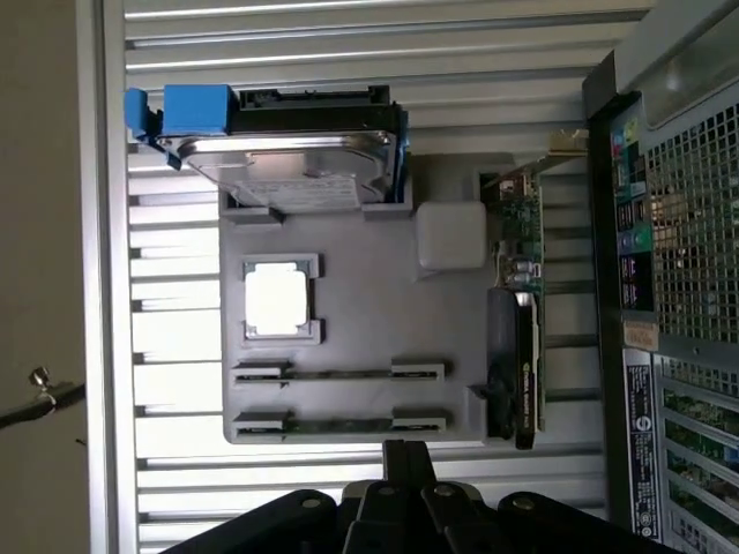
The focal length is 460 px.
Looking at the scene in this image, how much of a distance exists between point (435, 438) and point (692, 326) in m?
0.175

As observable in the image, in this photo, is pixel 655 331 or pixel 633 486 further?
pixel 633 486

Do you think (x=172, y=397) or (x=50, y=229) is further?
(x=50, y=229)

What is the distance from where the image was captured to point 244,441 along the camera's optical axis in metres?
0.310

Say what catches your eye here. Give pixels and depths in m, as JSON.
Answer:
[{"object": "CPU", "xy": [277, 298], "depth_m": 0.318}, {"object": "upright green expansion card", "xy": [522, 248], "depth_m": 0.261}]

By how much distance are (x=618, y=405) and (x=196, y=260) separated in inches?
12.68

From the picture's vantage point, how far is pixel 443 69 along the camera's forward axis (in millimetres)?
342

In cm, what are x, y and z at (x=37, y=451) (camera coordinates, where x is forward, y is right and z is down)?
(124.1, -91.5, 46.9)

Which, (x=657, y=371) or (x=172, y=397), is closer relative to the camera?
(x=657, y=371)

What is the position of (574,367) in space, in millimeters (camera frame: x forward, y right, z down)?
(331, 151, 62)

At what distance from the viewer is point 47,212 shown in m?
1.233

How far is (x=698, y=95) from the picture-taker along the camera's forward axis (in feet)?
0.772

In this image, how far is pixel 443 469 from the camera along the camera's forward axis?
0.332 meters

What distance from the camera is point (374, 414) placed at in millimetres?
327

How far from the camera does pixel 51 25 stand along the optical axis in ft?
4.192

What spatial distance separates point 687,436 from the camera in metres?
0.279

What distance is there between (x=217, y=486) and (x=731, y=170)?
0.372 meters

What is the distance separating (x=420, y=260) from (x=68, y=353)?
4.369 feet
